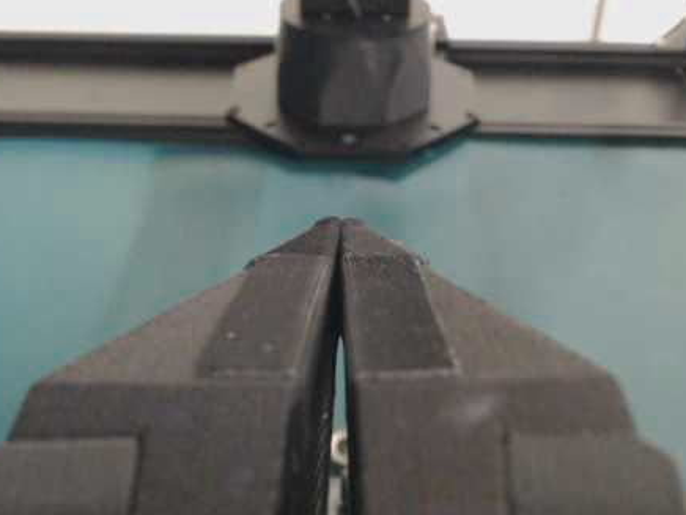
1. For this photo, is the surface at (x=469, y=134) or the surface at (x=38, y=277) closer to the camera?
The surface at (x=38, y=277), by the look of it.
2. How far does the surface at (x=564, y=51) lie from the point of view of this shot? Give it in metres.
0.93 m, roughly.
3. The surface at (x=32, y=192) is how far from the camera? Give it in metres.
Roughly 0.76 m from the viewpoint.
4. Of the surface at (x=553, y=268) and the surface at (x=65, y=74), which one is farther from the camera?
It would be the surface at (x=65, y=74).
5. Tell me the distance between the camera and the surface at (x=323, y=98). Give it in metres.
Close to 0.77 m.
